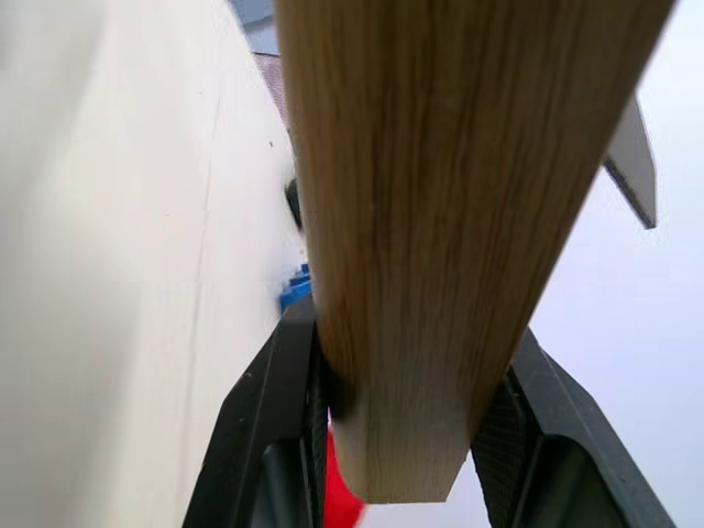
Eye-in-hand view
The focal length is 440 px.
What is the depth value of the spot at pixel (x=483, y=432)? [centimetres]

7.3 centimetres.

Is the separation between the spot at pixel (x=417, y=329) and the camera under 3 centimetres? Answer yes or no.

No.

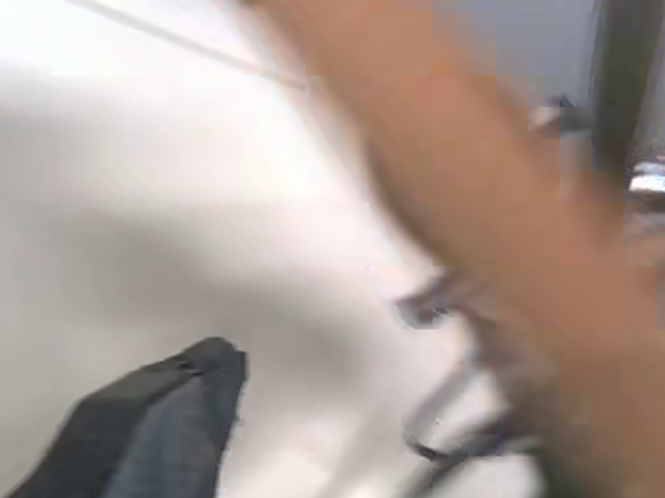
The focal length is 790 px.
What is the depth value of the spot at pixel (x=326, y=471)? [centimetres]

35.7 centimetres.

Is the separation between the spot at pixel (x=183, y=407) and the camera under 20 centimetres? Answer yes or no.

Yes.

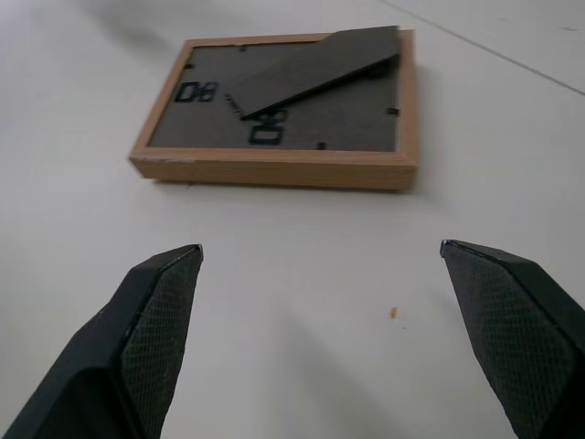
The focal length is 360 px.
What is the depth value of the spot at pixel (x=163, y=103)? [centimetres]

22.0 centimetres.

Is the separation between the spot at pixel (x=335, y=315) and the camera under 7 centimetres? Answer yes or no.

No.

